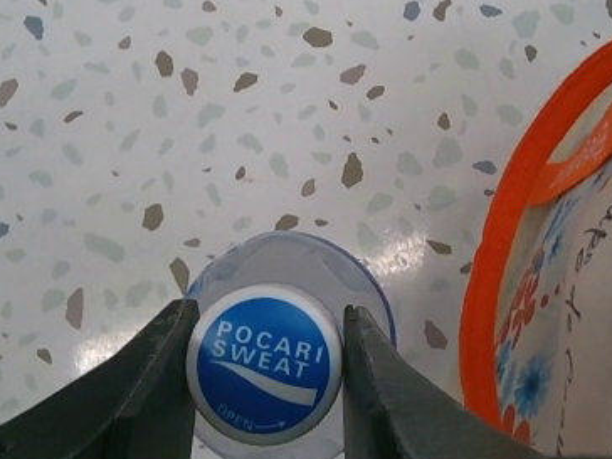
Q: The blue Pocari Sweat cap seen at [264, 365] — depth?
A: 4.8 inches.
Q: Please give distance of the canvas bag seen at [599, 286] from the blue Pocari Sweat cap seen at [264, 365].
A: 6.4 inches.
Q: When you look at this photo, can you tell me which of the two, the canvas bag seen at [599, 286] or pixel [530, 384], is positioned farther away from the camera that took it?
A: Pixel [530, 384].
